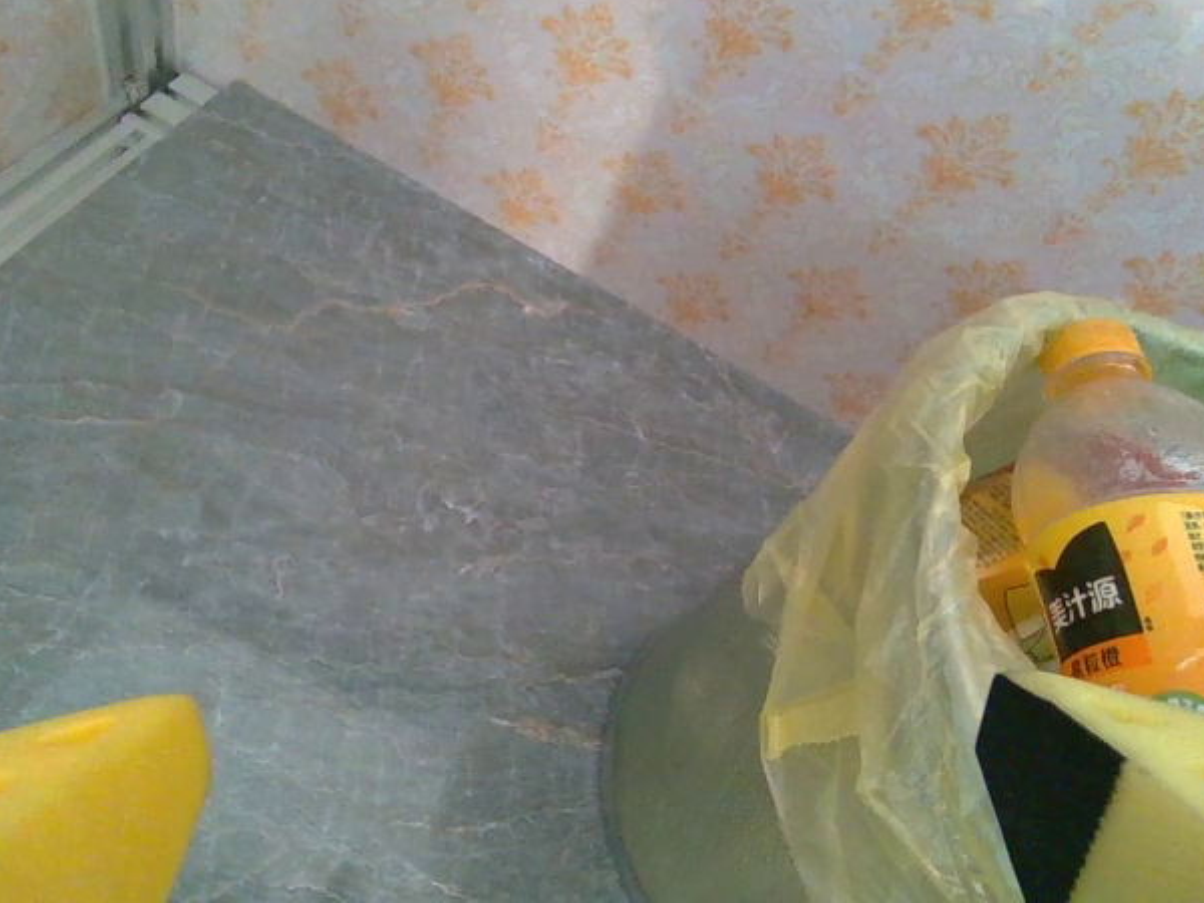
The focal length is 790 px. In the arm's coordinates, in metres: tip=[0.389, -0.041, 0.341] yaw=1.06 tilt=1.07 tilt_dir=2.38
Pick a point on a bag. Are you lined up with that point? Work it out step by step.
Bag: pixel (863, 582)
Spot straight below the gripper: (302, 861)
Offset right in the image ≈ 0.110 m
Offset up in the image ≈ 0.057 m
Image right, in the arm's axes = (cos(yaw), sin(yaw)) = (cos(1.06), sin(1.06)) = (0.489, 0.872)
Image up, in the arm's axes = (-sin(yaw), cos(yaw)) = (-0.872, 0.489)
Move = offset right · image right + offset up · image up = 0.110 · (0.489, 0.872) + 0.057 · (-0.872, 0.489) = (0.004, 0.124) m
Target = tip + move = (0.389, -0.041) + (0.004, 0.124) = (0.393, 0.083) m
Distance to move = √(0.004² + 0.124²) = 0.124 m
Lined up (within 0.02 m)? 0.124 ≥ 0.02, so no
